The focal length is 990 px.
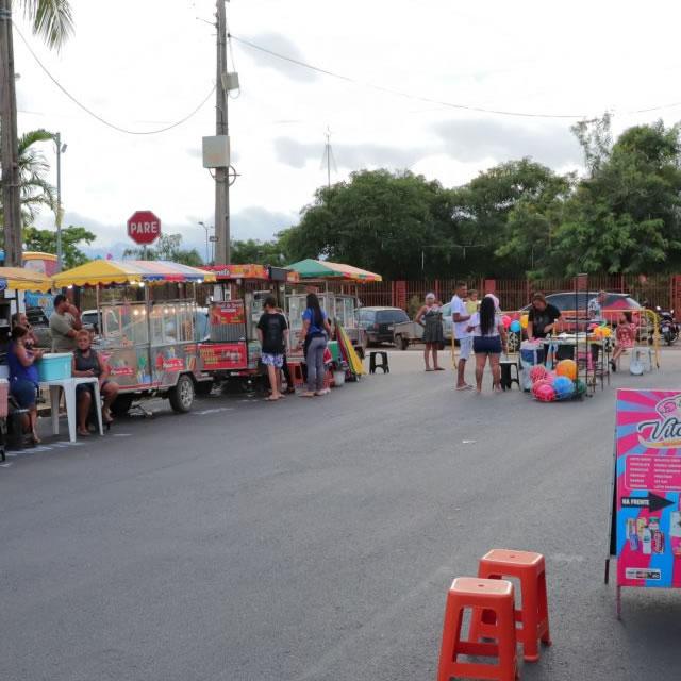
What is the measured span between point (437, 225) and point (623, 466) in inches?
1805

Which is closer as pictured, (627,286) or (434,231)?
(627,286)

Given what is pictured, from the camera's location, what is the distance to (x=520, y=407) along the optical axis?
50.5ft

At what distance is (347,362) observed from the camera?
68.0 ft

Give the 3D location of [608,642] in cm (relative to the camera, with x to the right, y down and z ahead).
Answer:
(140, 157, 516)

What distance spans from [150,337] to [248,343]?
326cm

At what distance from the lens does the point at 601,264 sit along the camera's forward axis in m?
38.7

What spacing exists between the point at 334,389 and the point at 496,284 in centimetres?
2246

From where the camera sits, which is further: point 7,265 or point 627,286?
point 627,286

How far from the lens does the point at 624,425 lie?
560 centimetres

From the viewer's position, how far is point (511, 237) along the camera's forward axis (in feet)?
156

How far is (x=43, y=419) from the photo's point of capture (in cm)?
1577

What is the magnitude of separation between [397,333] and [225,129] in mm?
12025

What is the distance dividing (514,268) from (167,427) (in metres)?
39.4

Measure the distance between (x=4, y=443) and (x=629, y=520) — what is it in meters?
9.34

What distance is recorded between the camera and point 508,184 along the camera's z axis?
171 feet

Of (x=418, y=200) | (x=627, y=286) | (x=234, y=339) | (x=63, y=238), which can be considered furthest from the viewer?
(x=63, y=238)

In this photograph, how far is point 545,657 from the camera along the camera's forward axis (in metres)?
5.01

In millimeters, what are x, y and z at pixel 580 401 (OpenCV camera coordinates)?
(3857, 983, 15906)

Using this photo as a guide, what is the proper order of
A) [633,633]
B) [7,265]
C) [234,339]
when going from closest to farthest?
1. [633,633]
2. [7,265]
3. [234,339]

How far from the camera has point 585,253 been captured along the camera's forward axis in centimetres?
3909

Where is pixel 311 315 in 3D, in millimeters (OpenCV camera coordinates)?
(-532, -455, 18000)

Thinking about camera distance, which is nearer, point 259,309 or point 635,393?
point 635,393
